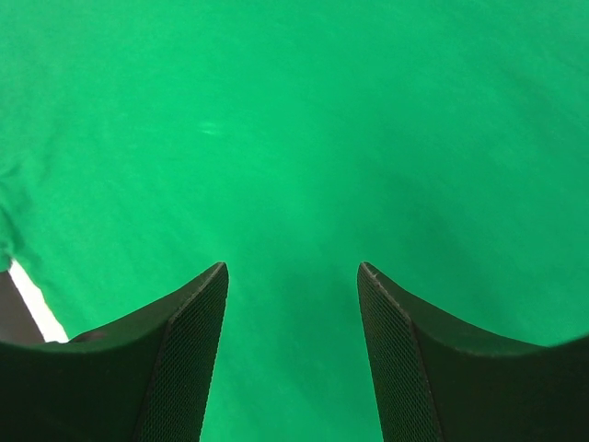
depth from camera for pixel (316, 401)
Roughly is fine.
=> about 217 mm
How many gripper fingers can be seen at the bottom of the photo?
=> Two fingers
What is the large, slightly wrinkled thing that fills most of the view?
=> It is a piece of green fabric.
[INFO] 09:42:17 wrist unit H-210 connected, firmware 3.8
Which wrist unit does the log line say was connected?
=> Unit H-210
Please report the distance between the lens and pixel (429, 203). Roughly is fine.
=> about 192 mm
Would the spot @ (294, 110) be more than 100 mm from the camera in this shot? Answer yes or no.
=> yes
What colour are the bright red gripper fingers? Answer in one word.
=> Black
